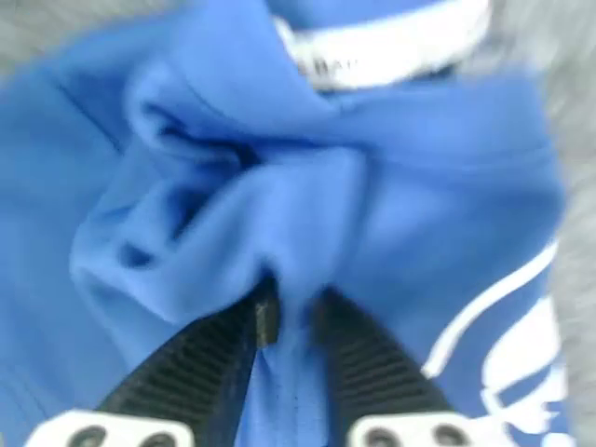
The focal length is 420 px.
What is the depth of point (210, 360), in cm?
9.5
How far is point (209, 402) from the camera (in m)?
0.083
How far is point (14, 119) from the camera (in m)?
0.113
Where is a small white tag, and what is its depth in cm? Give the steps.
Location: (382, 51)
Edges: (383, 18), (390, 83)
Apparent size = √((390 − 383)² + (83 − 18)²) = 65 px
Physical size ≈ 1.6 cm
Depth = focal length × physical size / apparent size = 420 × 1.6 / 65 = 10.3 cm
